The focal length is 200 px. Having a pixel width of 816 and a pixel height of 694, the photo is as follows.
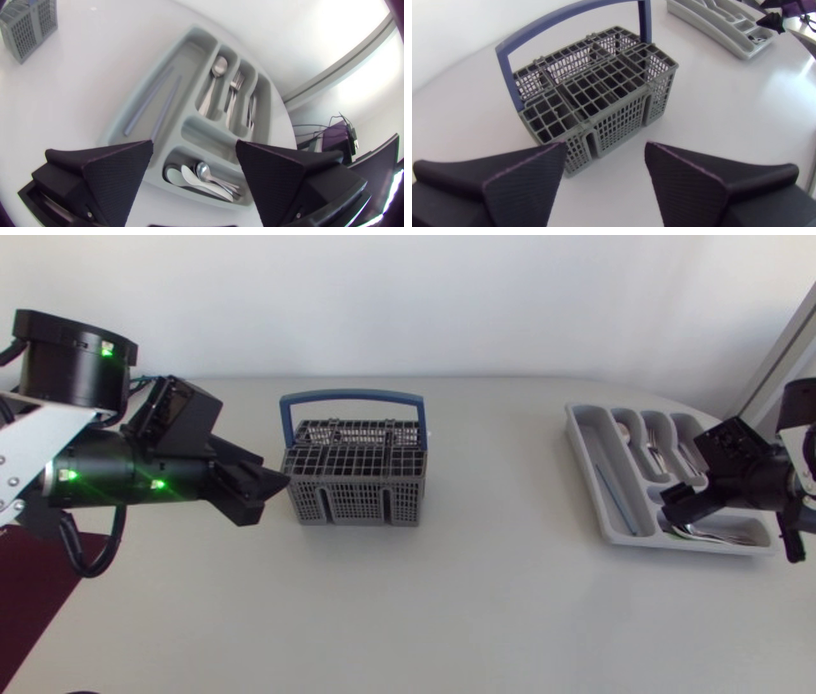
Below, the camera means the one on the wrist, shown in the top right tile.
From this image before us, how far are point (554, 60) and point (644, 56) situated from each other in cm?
13.8

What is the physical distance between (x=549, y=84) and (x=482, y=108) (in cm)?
25.1

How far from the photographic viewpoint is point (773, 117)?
34.8cm

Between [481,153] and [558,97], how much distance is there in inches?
8.78

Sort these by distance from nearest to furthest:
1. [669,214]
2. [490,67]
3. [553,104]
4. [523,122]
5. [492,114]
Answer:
[669,214], [523,122], [553,104], [492,114], [490,67]

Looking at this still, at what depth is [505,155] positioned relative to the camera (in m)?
0.064

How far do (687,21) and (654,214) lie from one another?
1.848 ft

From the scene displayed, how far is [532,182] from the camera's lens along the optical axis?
0.066 meters

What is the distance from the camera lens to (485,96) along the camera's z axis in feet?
1.336

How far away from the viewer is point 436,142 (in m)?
0.328

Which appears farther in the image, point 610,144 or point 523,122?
point 610,144

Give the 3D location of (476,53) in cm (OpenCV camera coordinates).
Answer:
(-45.4, -18.8, 52.3)

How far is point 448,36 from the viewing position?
1.411 ft

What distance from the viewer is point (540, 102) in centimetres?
23.5

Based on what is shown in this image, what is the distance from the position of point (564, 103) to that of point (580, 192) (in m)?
0.143

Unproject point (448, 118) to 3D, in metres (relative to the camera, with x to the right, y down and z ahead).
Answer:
(-0.404, 0.024, 0.368)

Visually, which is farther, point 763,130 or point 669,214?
point 763,130

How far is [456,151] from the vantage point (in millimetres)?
319

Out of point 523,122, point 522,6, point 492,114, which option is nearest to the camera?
point 523,122

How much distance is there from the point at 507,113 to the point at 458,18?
0.380m

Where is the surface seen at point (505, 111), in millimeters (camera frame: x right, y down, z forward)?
(-228, 0, 380)

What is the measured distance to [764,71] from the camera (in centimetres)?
43.5

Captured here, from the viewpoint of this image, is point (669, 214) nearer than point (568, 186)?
Yes
